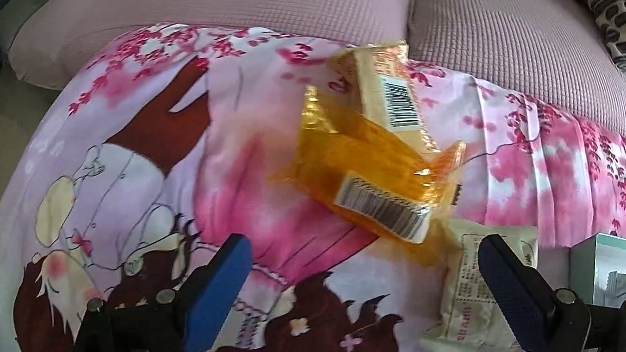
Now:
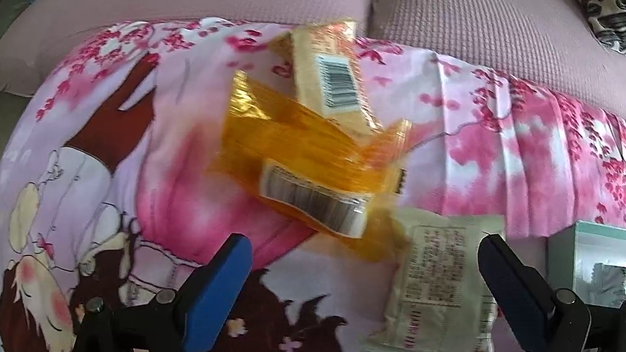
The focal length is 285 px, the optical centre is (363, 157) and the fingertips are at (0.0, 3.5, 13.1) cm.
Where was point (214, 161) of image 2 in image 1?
[282, 169]
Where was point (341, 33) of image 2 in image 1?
[396, 56]
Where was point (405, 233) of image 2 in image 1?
[457, 240]
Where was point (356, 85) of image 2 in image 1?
[415, 106]
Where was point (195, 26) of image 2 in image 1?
[243, 35]
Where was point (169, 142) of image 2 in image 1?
[229, 148]
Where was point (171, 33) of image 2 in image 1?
[218, 40]
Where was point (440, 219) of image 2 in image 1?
[484, 228]
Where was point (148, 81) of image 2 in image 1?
[199, 85]
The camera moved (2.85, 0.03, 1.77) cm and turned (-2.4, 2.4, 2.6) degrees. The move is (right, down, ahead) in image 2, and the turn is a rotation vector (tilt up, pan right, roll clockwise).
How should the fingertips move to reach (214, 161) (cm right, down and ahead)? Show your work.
In image 1: (282, 169)
Lens distortion: too large to triangulate
Estimated depth ≈ 15.7 cm
Right of the camera ≈ -9.1 cm
Down from the camera ≈ 0.2 cm
From the fingertips = (right, down, depth) − fingertips = (-9.1, 0.2, 15.7) − (0.0, 3.5, 13.1) = (-9.1, -3.3, 2.6) cm
Is that point where the fingertips would close? no
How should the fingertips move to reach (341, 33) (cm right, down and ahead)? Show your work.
In image 1: (396, 56)
Lens distortion: too large to triangulate
Estimated depth ≈ 18.2 cm
Right of the camera ≈ -1.5 cm
Down from the camera ≈ -8.5 cm
From the fingertips = (right, down, depth) − fingertips = (-1.5, -8.5, 18.2) − (0.0, 3.5, 13.1) = (-1.5, -12.0, 5.1) cm
Is that point where the fingertips would close? no
